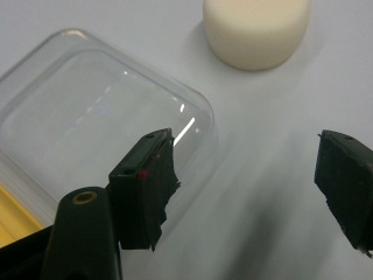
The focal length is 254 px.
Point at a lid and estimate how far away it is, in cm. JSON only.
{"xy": [91, 122], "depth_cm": 16.4}
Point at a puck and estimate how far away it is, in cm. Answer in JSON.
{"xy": [256, 29], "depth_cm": 13.6}
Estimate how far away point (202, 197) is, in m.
0.139
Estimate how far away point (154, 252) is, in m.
0.130
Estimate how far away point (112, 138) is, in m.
0.158
